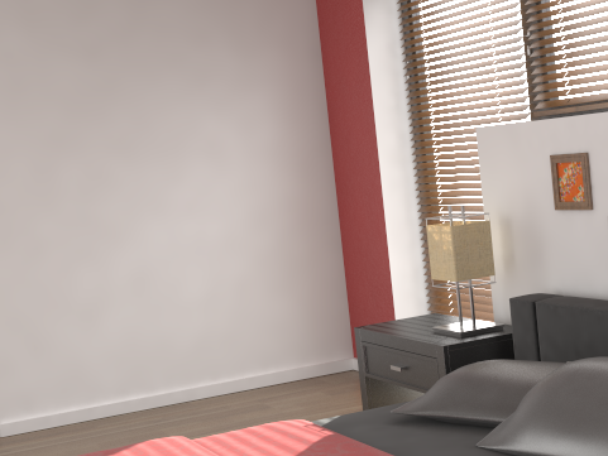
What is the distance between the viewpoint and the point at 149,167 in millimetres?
5533

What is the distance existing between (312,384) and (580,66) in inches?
85.6

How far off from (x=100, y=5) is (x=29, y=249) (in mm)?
1234

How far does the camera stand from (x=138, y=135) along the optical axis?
18.1 feet

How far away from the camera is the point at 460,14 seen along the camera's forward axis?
16.5 ft

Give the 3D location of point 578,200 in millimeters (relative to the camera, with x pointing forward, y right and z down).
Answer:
(4030, 964, -97)

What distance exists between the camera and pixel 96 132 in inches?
213

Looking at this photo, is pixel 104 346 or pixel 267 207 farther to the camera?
pixel 267 207

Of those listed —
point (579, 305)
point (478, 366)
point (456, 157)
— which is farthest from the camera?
point (456, 157)

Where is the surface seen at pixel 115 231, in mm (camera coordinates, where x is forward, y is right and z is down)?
(5461, -926, 19)

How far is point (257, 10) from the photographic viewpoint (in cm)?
576

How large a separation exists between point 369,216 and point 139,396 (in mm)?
1459

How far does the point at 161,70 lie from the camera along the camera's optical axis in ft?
18.2

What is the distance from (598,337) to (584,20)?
4.25 feet

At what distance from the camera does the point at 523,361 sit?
351cm

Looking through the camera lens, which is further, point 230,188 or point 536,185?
point 230,188

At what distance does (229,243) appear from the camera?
5.72 metres

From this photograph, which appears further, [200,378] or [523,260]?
[200,378]

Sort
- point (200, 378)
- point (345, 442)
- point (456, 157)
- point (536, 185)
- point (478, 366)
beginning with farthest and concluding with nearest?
point (200, 378) > point (456, 157) > point (536, 185) > point (478, 366) > point (345, 442)

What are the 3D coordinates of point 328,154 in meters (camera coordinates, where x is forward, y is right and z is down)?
(5.94, 0.12, -0.39)

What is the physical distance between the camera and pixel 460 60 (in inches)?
201

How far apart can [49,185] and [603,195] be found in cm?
265

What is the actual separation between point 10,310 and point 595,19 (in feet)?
9.54
